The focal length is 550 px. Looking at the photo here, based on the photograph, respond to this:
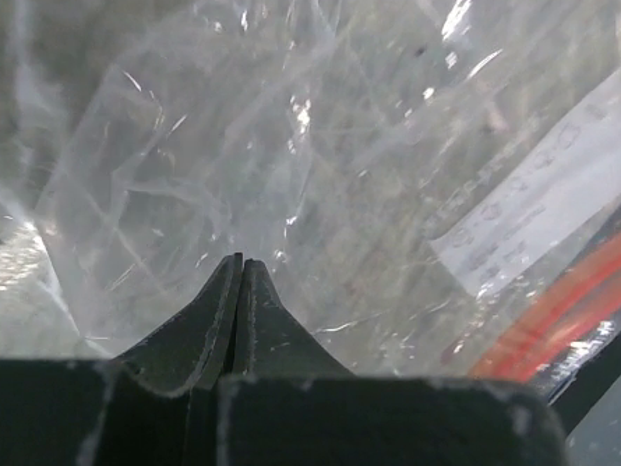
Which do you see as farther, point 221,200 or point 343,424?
point 221,200

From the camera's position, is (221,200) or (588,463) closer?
(221,200)

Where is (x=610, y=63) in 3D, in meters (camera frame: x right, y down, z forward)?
(0.140, -0.080, 0.261)

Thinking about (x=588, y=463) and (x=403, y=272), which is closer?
(x=403, y=272)

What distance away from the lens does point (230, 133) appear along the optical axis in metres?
0.18

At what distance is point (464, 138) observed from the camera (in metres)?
0.24

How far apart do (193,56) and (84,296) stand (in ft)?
0.29

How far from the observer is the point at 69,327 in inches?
7.23

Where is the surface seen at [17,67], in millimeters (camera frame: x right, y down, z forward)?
(-82, -46, 143)

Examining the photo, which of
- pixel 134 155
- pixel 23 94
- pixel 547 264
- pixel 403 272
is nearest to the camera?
pixel 23 94

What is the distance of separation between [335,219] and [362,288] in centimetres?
3.9

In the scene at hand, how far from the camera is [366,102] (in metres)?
0.20

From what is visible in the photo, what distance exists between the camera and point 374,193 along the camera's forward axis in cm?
22.5

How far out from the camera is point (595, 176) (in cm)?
29.2

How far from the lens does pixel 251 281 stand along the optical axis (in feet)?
0.41

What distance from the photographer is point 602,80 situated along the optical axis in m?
0.26

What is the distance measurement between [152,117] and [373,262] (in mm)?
117

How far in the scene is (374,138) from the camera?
0.700 ft

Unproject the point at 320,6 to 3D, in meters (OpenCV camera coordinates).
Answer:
(0.003, -0.076, 0.179)

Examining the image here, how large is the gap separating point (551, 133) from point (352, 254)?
114mm

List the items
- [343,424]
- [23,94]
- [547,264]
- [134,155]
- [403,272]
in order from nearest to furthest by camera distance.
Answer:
[343,424] < [23,94] < [134,155] < [403,272] < [547,264]

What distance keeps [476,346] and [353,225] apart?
4.83 inches

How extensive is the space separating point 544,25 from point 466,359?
0.17m
